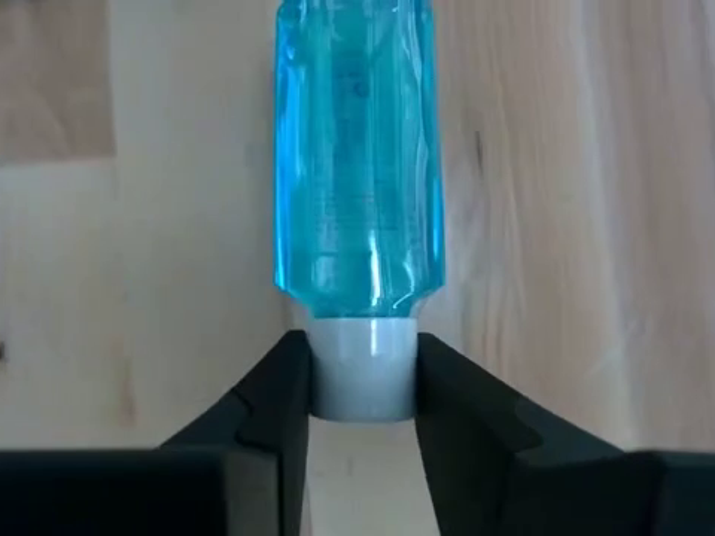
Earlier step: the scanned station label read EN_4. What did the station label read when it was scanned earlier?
The station label read EN_4.

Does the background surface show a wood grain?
Yes, it does.

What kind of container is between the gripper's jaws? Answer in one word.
Bottle

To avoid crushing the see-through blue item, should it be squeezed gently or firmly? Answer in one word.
Gently

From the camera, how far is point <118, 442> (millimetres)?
120 mm

